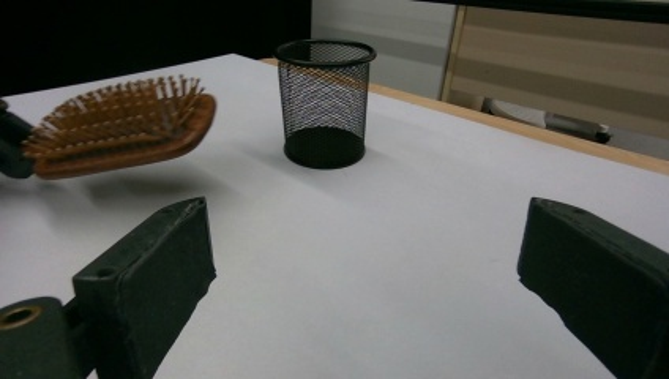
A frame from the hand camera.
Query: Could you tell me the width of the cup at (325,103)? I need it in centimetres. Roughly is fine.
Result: Around 8 centimetres, I'd say.
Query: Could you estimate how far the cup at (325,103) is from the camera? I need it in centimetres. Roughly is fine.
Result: Its depth is about 28 centimetres.
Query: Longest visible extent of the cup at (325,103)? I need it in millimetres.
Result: I make the cup at (325,103) about 124 millimetres.
